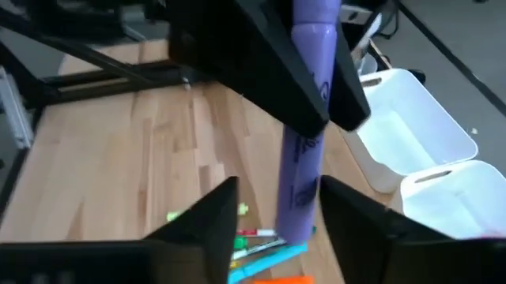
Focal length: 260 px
To aim at the purple marker at (x=304, y=150), where should the TCP go, across and up or down in meters? Number only. Use signs: + is left and up.
-0.008, 0.018
